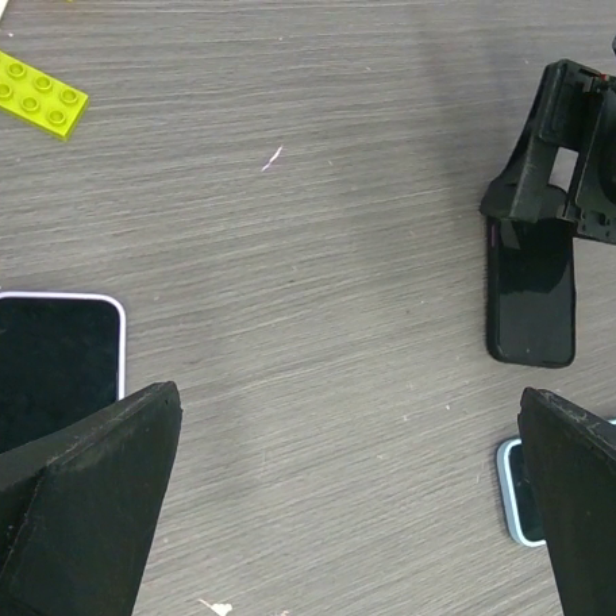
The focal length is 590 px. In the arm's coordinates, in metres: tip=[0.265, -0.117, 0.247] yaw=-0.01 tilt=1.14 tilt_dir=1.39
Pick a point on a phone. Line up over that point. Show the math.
Phone: pixel (49, 334)
Going straight down, the gripper lands at: (223, 439)
Offset right in the picture ≈ -0.103 m
Offset up in the picture ≈ 0.056 m
Picture right, in the arm's axes = (cos(yaw), sin(yaw)) = (cos(-0.01), sin(-0.01)) = (1.000, -0.010)
Picture up, in the arm's axes = (-sin(yaw), cos(yaw)) = (0.010, 1.000)
Move = offset right × picture right + offset up × picture up = -0.103 × (1.000, -0.010) + 0.056 × (0.010, 1.000) = (-0.102, 0.057) m
Target = tip + move = (0.265, -0.117) + (-0.102, 0.057) = (0.163, -0.060) m
Distance to move = √((-0.102)² + 0.057²) = 0.117 m
Already lined up (within 0.02 m)? 0.117 ≥ 0.02, so no
